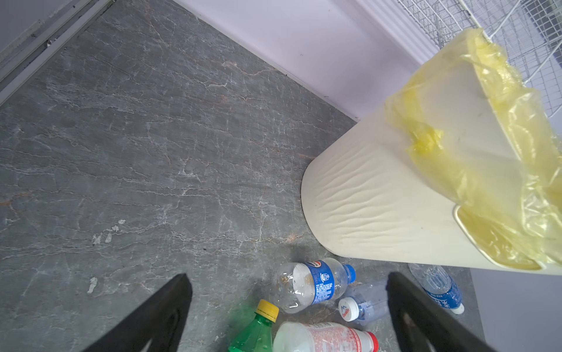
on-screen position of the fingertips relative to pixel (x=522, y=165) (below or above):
below
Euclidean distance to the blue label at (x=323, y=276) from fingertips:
24.6 cm
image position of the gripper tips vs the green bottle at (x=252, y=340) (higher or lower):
higher
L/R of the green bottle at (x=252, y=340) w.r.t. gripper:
left
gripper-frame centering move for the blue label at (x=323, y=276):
right 6.3 cm / down 18.6 cm
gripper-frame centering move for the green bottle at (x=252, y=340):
left 3.8 cm / down 19.9 cm
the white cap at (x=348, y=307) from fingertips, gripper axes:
right 11.2 cm / down 25.5 cm / forward 14.4 cm
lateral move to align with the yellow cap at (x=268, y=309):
left 2.0 cm
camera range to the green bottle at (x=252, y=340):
24.8 cm
